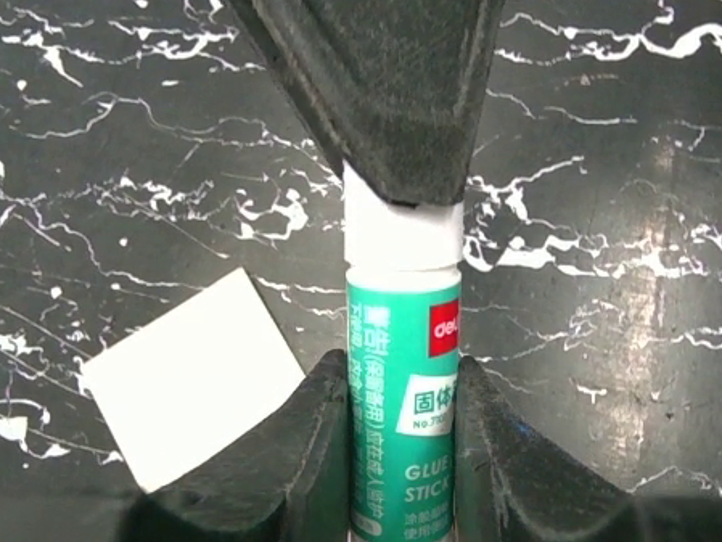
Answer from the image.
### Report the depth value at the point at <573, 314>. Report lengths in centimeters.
38.1 centimeters

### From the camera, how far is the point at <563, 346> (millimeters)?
378 millimeters

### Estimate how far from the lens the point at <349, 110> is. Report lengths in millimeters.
94 millimeters

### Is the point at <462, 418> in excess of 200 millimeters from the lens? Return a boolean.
false

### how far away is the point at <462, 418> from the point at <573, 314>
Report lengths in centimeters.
28.9 centimeters

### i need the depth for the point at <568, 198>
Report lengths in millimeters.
394 millimeters

